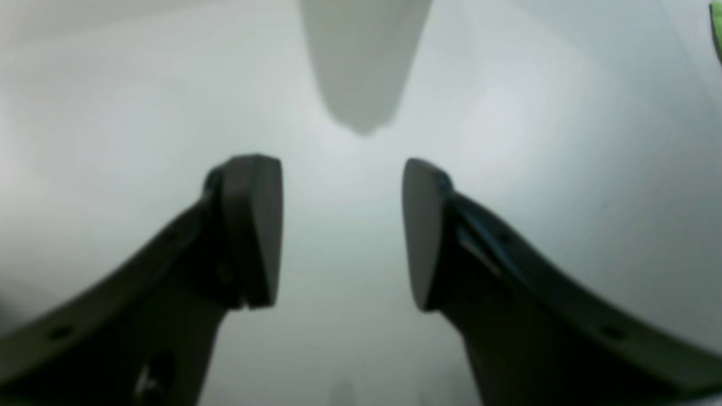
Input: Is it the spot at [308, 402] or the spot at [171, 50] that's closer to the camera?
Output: The spot at [308, 402] is closer to the camera.
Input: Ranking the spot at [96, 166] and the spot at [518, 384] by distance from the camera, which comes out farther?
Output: The spot at [96, 166], it's more distant.
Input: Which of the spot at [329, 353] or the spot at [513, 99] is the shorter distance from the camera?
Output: That would be the spot at [329, 353].
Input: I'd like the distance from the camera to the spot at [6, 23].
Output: 22.0cm from the camera.
